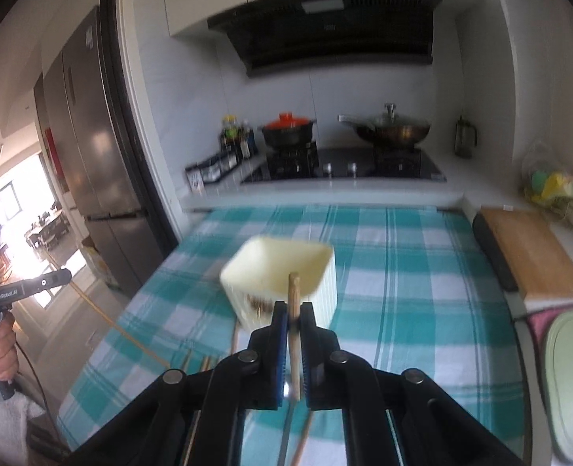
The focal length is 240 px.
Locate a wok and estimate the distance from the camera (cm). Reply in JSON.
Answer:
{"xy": [391, 128], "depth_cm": 72.5}

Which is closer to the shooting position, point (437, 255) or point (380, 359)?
point (380, 359)

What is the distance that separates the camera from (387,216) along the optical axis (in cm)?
65.6

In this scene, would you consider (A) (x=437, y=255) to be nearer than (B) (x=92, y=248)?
Yes

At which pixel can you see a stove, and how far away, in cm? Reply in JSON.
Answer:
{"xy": [344, 168], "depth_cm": 85.2}

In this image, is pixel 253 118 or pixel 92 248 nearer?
pixel 253 118

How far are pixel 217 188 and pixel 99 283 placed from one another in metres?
2.086

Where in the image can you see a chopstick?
(294, 291)

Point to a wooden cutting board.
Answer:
(534, 255)

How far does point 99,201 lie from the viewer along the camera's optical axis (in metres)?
1.051

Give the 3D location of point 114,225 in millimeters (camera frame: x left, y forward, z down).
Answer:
(958, 1106, -51)

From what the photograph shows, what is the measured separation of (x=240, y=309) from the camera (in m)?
0.379

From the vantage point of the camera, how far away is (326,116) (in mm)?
1130

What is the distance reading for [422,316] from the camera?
1.208 feet

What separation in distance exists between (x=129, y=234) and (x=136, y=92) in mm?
739

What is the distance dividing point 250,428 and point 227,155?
107.3 centimetres

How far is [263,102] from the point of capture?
117.2 centimetres

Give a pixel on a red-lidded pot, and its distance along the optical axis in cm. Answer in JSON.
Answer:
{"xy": [289, 128], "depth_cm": 89.5}

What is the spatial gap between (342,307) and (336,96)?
1.041 metres

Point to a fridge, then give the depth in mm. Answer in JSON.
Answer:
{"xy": [95, 148], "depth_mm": 841}

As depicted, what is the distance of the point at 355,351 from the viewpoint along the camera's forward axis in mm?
347

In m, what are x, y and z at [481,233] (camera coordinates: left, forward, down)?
(-0.477, 0.456, -0.004)

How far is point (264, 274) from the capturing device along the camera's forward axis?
1.426 feet
